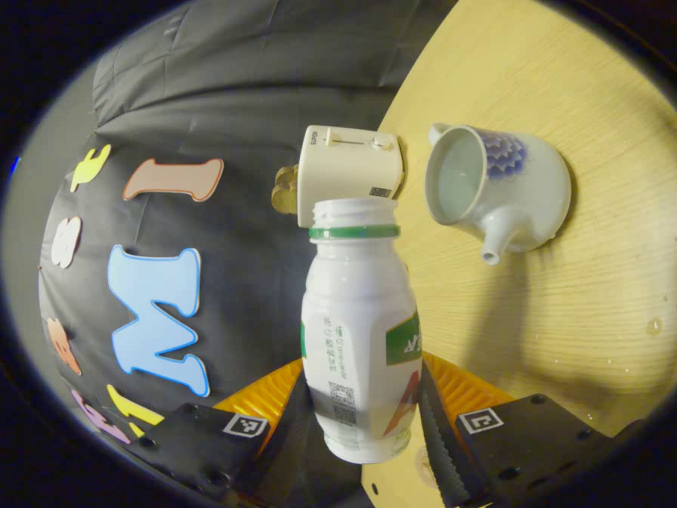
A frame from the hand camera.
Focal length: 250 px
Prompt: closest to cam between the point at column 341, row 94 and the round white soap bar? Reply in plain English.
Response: This photo doesn't show any round white soap bar.

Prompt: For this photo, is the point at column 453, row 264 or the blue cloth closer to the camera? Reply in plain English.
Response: I can't see the blue cloth here.

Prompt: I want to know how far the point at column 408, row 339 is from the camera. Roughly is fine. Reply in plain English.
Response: 4 inches, roughly.

